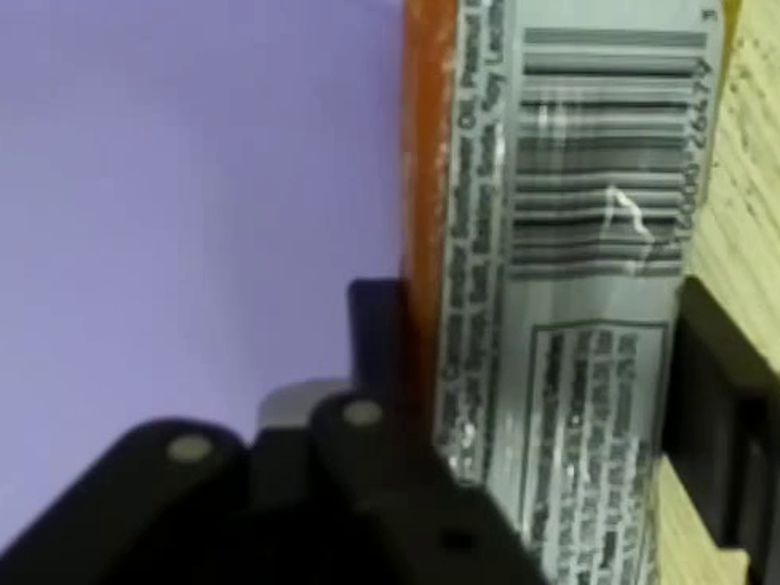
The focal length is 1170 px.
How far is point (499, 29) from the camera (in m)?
0.144
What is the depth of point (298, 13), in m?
0.228
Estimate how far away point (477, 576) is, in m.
0.091
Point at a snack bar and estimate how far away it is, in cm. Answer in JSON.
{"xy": [563, 144], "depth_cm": 14.9}
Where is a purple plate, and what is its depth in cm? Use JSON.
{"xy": [37, 256], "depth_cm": 24.1}
